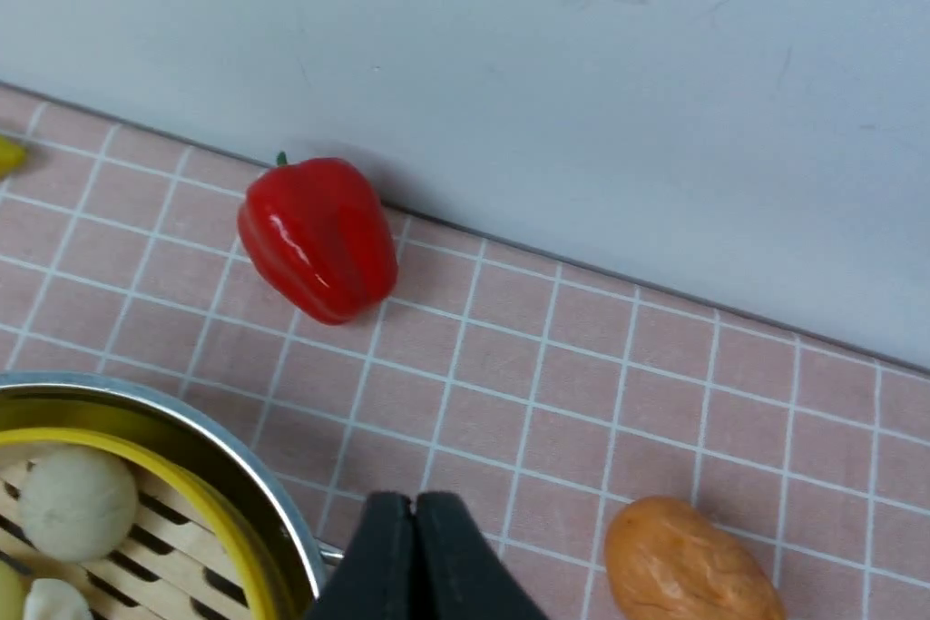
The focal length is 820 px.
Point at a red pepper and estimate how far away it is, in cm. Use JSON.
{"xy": [312, 223], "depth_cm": 42.4}
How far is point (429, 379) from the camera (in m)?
0.47
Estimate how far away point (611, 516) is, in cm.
44.4
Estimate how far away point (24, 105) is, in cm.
51.7
